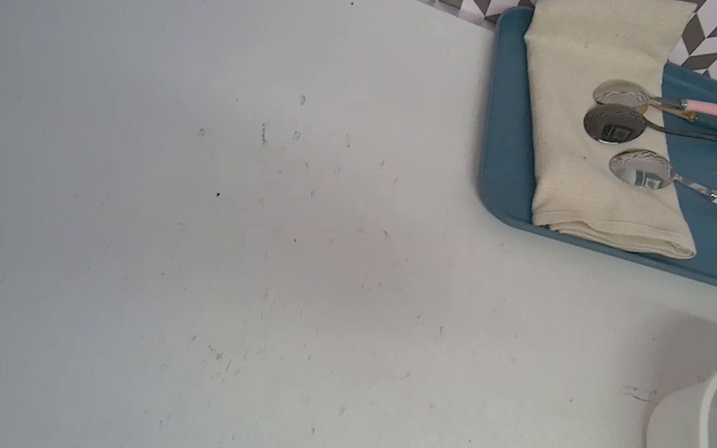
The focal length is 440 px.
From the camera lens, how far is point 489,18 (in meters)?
0.45

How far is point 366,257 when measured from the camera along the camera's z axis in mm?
323

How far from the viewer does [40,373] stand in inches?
10.36

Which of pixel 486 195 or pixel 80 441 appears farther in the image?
pixel 486 195

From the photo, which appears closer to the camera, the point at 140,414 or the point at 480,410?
the point at 140,414

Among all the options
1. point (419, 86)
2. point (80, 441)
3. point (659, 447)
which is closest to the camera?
point (80, 441)

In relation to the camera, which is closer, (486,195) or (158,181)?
(158,181)

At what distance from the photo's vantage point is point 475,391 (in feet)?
0.96

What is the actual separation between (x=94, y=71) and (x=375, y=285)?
0.25m

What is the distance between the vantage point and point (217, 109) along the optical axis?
0.36 metres

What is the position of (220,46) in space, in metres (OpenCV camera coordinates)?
(-0.109, -0.133, 0.383)

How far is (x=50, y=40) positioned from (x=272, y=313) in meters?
0.26

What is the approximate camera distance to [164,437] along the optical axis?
257 mm

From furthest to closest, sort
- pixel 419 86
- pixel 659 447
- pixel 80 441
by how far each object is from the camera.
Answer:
pixel 419 86
pixel 659 447
pixel 80 441

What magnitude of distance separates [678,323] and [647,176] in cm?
12.1

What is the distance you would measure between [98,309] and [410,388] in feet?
0.66

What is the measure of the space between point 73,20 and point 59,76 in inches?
2.01

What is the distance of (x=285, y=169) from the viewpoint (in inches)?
13.55

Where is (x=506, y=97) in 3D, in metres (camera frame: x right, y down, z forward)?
(0.137, -0.106, 0.403)

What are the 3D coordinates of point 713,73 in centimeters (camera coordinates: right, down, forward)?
(36.7, -14.4, 43.8)

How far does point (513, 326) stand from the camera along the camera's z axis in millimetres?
317

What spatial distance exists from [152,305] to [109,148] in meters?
0.11

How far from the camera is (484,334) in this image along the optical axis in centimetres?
31.1
